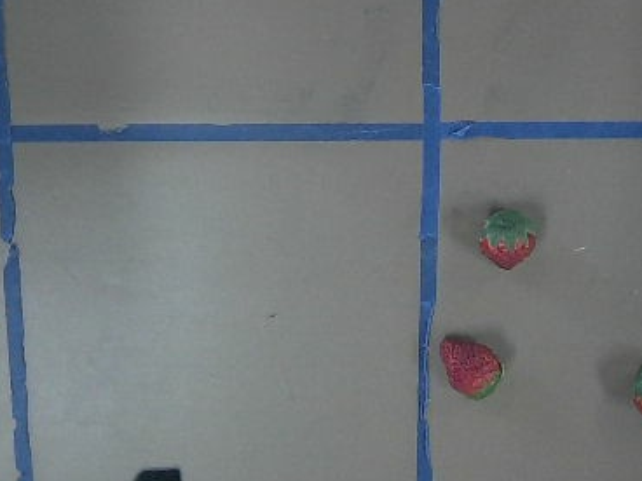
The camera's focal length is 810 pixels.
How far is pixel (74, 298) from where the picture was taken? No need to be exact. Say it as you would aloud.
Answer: Forty-eight centimetres
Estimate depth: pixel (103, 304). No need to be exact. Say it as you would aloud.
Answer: Forty-eight centimetres
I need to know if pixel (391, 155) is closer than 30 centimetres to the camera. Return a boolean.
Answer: False
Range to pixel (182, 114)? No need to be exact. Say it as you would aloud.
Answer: Forty-six centimetres
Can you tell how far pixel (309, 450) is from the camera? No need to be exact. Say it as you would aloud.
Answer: Fifty centimetres
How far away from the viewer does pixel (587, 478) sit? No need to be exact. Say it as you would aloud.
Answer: Forty-nine centimetres
